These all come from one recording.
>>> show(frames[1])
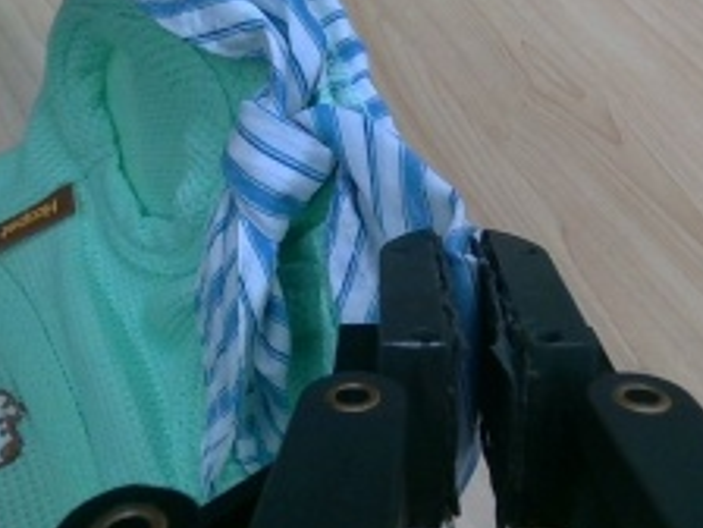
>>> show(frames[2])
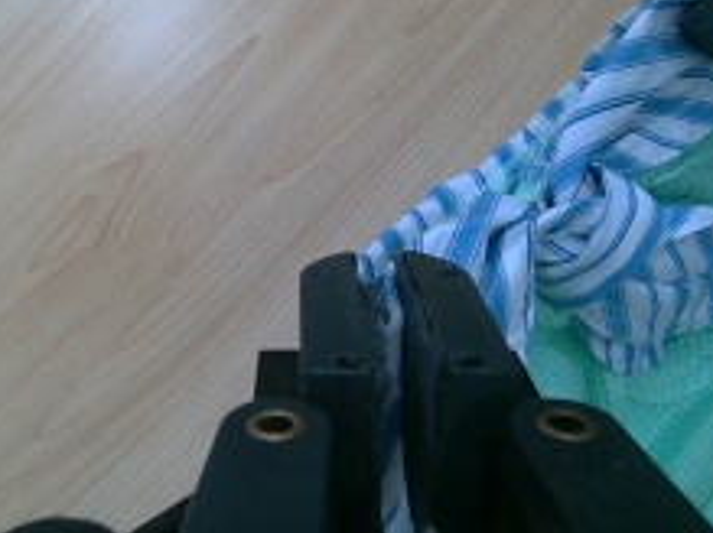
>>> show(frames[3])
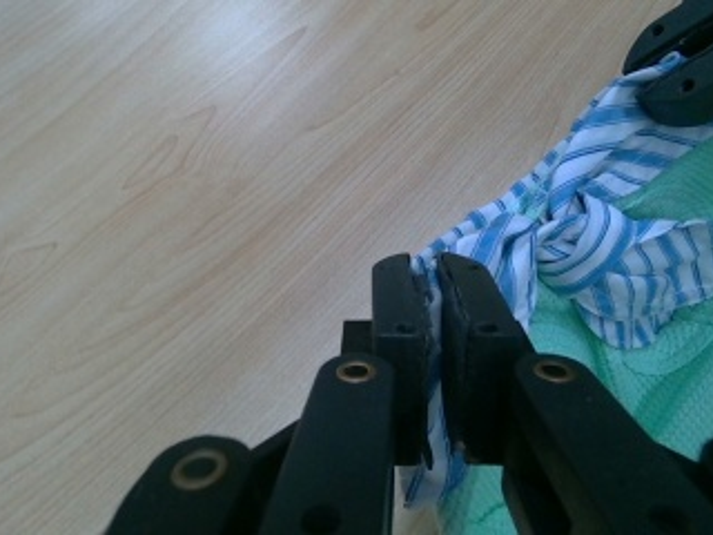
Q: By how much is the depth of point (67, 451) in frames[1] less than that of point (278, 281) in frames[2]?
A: 5cm
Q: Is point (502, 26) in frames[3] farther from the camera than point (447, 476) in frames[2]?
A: yes
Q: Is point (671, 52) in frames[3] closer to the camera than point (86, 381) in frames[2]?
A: yes
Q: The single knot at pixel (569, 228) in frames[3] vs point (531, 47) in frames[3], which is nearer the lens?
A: the single knot at pixel (569, 228) in frames[3]
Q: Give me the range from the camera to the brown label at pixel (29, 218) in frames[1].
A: 22cm
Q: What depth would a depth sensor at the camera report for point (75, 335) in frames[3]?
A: 20cm
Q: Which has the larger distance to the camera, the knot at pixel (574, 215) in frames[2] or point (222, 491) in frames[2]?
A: the knot at pixel (574, 215) in frames[2]
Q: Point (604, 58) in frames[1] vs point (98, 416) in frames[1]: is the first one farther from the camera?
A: yes
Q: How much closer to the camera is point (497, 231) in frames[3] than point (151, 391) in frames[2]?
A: 12cm
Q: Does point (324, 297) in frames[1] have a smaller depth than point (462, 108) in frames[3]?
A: yes
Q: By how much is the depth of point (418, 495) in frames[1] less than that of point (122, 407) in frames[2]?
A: 15cm
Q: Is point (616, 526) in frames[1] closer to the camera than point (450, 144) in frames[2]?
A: yes
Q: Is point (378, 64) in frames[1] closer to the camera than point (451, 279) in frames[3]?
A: no
